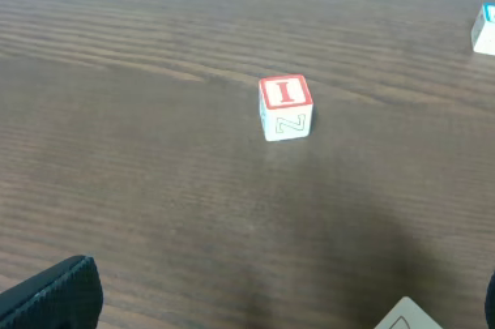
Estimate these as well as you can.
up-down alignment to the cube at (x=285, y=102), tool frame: 1.1 inches down
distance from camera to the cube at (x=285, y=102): 10.5 inches
